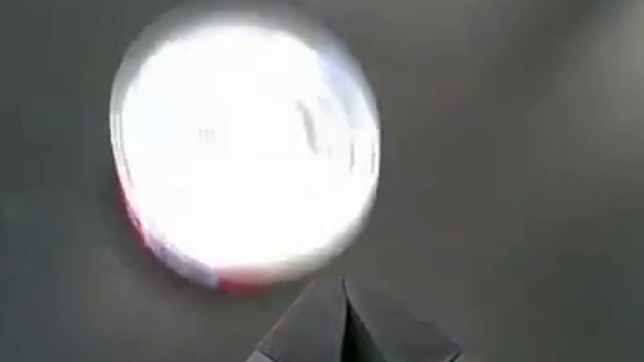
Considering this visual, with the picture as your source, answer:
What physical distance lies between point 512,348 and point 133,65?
0.174 metres

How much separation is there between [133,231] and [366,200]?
3.32 inches

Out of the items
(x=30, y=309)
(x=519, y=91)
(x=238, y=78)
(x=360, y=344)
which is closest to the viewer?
(x=360, y=344)

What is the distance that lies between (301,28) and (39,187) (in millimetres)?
114

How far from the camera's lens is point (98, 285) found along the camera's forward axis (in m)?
0.188

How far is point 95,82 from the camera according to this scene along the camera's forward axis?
0.206 meters

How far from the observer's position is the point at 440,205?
9.21 inches

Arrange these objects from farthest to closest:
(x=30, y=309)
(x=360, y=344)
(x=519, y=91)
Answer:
(x=519, y=91), (x=30, y=309), (x=360, y=344)

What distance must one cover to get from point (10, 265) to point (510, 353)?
179mm

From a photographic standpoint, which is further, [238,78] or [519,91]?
[519,91]

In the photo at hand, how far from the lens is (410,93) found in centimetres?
24.4

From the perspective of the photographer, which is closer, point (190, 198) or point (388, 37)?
point (190, 198)

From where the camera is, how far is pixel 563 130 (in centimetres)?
26.2

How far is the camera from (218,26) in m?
0.225

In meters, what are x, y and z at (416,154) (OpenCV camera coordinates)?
(0.036, -0.010, 0.237)

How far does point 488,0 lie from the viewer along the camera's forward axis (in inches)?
10.57

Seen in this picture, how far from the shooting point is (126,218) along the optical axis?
0.645 feet

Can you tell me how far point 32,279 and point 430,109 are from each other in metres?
0.160

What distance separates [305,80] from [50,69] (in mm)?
90

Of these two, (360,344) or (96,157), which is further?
(96,157)

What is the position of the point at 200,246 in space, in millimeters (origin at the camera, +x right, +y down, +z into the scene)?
(-41, 22, 200)

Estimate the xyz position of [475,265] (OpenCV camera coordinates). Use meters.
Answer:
(0.058, 0.032, 0.232)

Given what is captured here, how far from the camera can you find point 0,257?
0.595 ft
